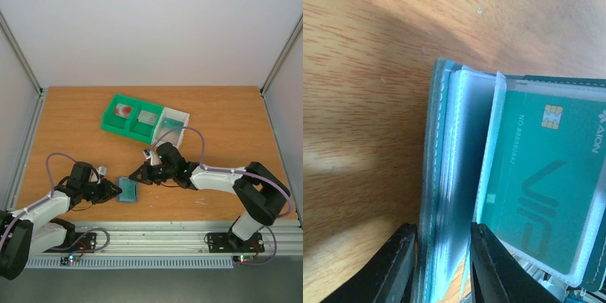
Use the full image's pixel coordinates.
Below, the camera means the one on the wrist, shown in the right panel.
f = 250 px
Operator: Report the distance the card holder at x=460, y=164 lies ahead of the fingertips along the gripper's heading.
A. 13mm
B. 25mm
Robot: A. 13mm
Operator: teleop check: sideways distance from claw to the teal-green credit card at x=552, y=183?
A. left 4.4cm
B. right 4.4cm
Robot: B. right 4.4cm
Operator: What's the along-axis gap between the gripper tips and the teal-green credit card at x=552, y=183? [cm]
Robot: 1.4cm
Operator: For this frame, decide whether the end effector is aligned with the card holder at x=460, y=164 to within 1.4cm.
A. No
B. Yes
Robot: A. No
